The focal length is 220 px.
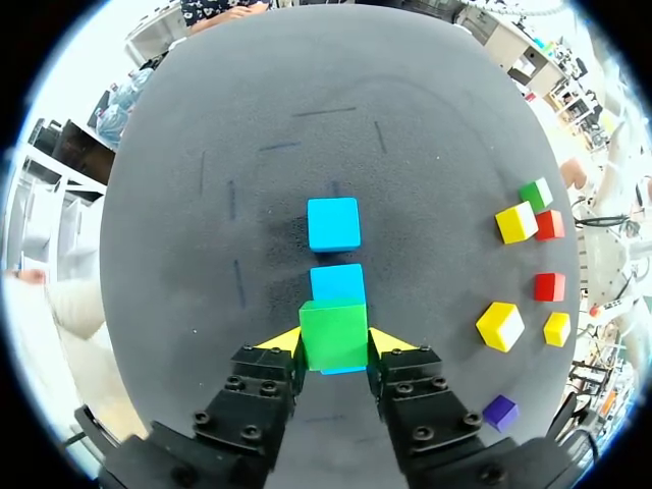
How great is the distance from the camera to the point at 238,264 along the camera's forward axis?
0.493 ft

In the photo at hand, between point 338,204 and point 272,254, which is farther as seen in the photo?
point 272,254

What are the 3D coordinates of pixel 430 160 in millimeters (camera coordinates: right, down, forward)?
(85, -79, 168)

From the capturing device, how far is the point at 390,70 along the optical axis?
18.3 centimetres

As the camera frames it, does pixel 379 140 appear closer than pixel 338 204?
No

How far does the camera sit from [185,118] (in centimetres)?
16.6

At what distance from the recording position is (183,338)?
0.139 meters

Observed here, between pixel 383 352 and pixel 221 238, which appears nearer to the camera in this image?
pixel 383 352

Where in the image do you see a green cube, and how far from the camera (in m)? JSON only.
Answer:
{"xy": [334, 334], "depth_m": 0.092}

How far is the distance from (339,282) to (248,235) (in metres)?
0.081

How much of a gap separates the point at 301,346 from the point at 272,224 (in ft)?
0.315

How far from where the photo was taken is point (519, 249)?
16.2 cm

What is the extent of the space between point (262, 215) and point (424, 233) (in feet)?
0.415

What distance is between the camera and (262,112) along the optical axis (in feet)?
0.551

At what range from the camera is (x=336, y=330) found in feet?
0.303

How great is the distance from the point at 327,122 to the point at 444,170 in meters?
0.114

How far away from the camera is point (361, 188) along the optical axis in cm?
16.1

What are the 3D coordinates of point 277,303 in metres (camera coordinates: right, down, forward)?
(-0.042, 0.039, 0.148)
